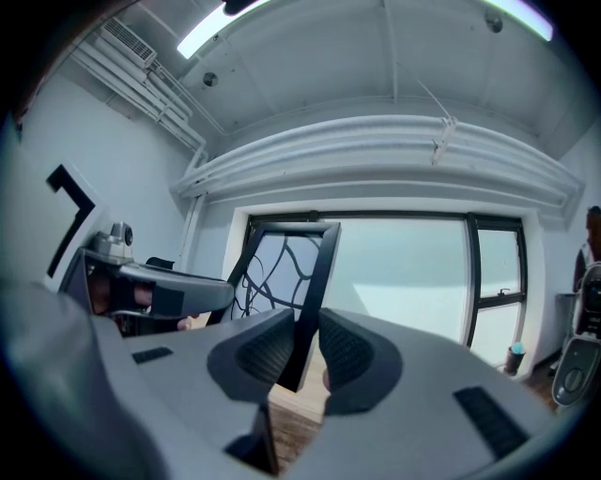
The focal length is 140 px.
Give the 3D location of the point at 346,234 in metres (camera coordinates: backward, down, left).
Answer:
(-1.454, -0.039, -0.438)

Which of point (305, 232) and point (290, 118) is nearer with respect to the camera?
point (305, 232)

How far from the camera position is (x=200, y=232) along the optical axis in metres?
1.862

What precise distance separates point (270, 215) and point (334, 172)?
94.1cm

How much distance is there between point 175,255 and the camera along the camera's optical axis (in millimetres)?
1621

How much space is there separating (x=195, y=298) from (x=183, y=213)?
8.179 feet

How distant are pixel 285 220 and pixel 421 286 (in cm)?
158.9

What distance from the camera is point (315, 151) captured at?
0.978 m

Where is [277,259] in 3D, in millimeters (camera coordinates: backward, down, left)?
(-146, 22, 28)

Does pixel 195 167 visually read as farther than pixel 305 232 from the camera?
Yes

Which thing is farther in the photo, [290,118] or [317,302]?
[290,118]

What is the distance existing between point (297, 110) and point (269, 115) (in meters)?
0.444

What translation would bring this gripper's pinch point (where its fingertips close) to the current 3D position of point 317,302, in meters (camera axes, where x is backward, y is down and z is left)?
(-0.007, 0.001, -0.018)

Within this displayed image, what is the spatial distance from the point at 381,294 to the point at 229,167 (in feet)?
6.458

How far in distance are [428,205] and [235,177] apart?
1.915 meters

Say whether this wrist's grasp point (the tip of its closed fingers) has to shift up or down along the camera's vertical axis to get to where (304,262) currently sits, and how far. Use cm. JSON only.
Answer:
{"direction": "up", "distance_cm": 3.0}

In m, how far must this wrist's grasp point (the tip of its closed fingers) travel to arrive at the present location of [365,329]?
0.057

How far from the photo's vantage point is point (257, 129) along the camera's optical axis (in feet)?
5.784

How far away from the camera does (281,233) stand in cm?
16.0

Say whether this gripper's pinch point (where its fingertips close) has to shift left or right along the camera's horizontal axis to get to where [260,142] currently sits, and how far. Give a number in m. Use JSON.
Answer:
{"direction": "left", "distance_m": 0.329}

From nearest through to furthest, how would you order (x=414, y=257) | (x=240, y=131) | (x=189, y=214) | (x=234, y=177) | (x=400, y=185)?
(x=400, y=185) < (x=414, y=257) < (x=234, y=177) < (x=189, y=214) < (x=240, y=131)

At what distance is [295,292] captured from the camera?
0.406ft

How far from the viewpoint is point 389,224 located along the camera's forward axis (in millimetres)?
1308

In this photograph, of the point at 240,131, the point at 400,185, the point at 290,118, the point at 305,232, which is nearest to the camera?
the point at 305,232

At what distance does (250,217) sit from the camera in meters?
1.871

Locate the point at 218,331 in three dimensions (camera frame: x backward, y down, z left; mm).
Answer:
(-62, 50, 47)

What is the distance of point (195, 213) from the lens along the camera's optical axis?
1719mm
